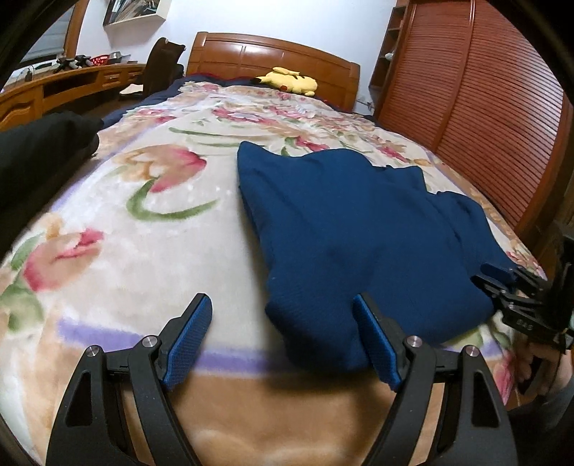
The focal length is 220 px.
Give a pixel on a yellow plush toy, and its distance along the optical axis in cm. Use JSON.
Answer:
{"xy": [287, 80], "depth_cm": 128.2}

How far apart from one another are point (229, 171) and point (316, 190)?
0.127m

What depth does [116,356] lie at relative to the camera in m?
0.061

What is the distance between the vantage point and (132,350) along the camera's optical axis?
0.063m

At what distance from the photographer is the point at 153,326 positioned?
10.2 cm

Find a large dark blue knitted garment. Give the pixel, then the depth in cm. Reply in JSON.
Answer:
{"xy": [358, 222], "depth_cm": 18.5}

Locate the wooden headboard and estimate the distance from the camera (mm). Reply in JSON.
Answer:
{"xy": [272, 53], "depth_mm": 1277}

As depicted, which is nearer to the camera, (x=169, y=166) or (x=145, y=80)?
(x=169, y=166)

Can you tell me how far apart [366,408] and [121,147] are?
0.450 meters

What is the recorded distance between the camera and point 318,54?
1.331 m

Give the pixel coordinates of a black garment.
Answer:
[42,151]

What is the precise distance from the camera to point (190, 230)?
17.8cm

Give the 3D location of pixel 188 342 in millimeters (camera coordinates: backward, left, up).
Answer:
(-80, 39, -43)

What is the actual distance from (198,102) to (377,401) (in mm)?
998

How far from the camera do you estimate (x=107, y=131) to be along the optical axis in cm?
33.5

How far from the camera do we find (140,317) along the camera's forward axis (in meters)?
0.103

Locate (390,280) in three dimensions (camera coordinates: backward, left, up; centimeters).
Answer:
(-14.6, -7.9, -2.9)

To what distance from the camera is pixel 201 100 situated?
31.14 inches

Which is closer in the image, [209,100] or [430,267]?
[430,267]

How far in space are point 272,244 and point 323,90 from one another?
190.5cm

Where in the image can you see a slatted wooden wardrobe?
[484, 107]

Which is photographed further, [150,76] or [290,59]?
[290,59]
